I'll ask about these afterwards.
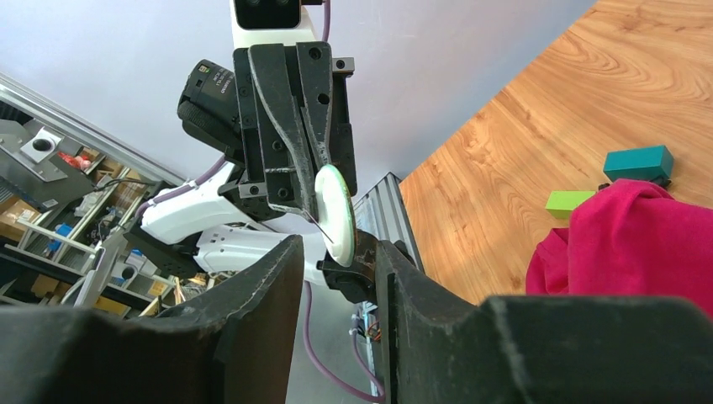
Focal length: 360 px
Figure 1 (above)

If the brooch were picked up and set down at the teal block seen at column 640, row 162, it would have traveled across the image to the right.
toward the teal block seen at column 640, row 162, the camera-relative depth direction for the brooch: farther
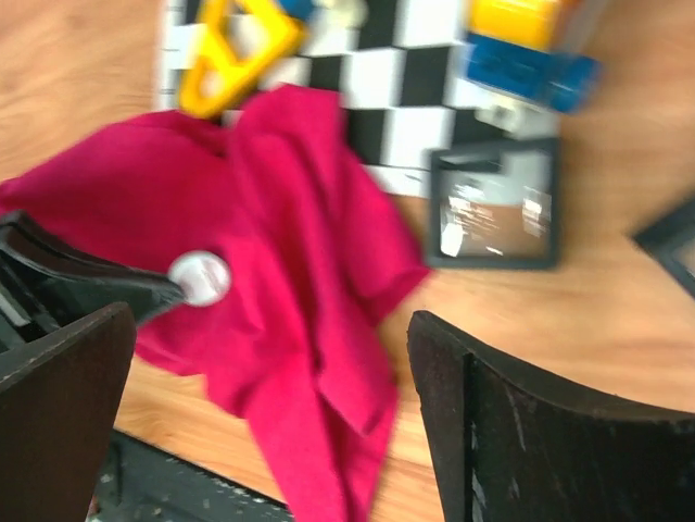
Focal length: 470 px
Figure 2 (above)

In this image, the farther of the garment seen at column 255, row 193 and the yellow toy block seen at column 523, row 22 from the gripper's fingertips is the garment.
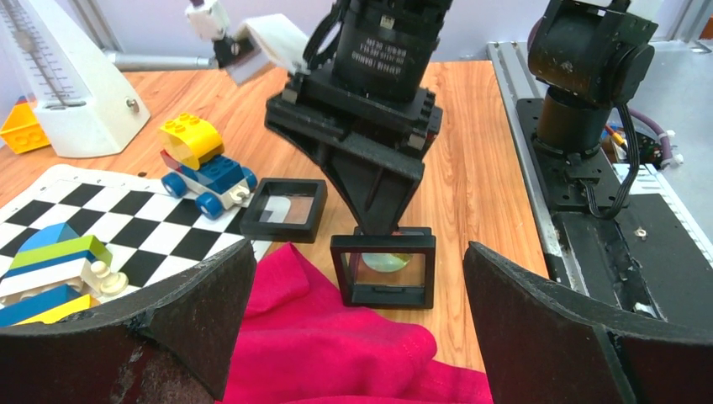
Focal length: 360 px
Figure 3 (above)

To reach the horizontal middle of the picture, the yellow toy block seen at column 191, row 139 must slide right.
